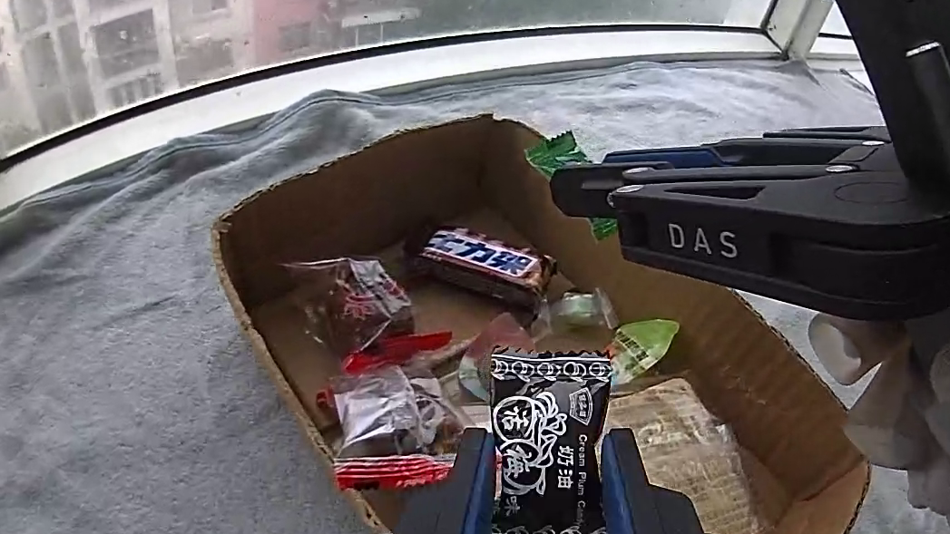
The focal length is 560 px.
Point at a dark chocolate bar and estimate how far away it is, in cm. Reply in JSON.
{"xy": [483, 267], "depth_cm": 27.0}
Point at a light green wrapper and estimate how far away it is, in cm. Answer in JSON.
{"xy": [646, 345], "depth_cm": 25.5}
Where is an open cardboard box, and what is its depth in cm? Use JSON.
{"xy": [809, 402], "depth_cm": 22.8}
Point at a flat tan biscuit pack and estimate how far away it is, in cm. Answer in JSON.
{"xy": [687, 434], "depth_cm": 21.5}
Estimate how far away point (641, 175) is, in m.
0.138
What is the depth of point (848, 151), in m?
0.118
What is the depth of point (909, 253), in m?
0.079
